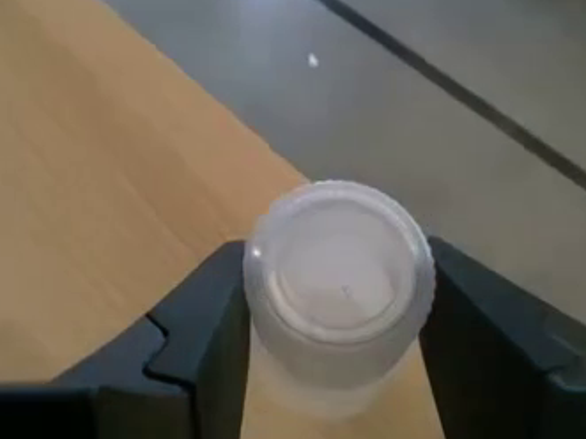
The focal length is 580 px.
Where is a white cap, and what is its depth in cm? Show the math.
Position in the image: (339, 271)
Opposite edges: (275, 360), (398, 204)
Apparent size = sqrt((398 - 275)^2 + (360 - 204)^2) = 199 px
True size ≈ 3.3 cm
Depth = focal length * true size / apparent size = 580 * 3.3 / 199 = 9.6 cm
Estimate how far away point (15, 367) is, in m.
0.175
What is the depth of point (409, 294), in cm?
8.9
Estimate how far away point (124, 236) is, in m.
0.209
